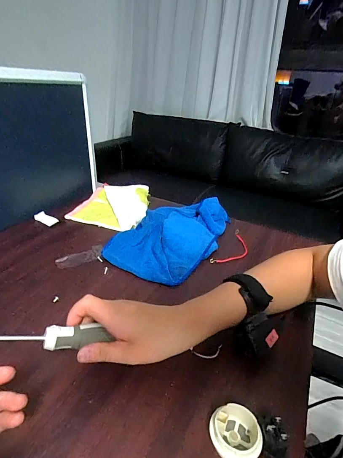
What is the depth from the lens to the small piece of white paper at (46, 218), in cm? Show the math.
Edges: (35, 214), (55, 224)
Physical span across the view ≈ 5.0 cm
Apparent span = √((55 − 35)² + (224 − 214)²) = 22 px
Focal length ≈ 270 px
Distance = focal length × physical span ÷ apparent span = 270 × 5.0 ÷ 22 = 61.4 cm
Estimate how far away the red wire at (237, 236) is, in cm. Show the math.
Edges: (239, 231), (210, 263)
Physical span across the view ≈ 8.4 cm
Apparent span = √((239 − 210)² + (263 − 231)²) = 43 px
Distance = focal length × physical span ÷ apparent span = 270 × 8.4 ÷ 43 = 52.7 cm
